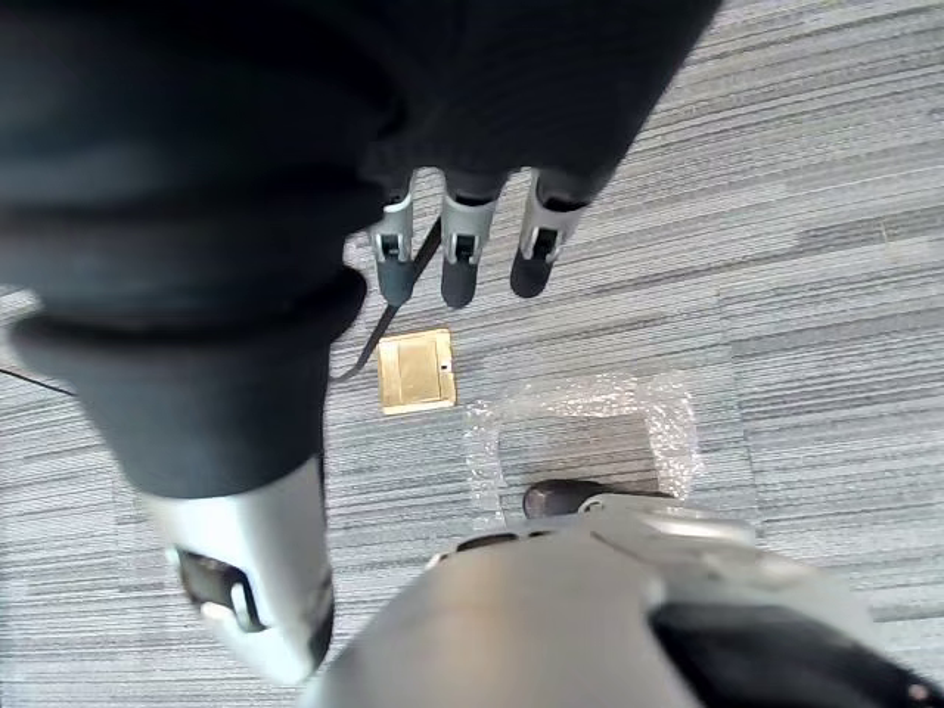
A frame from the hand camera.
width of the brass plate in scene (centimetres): 10.7
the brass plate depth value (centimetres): 63.5
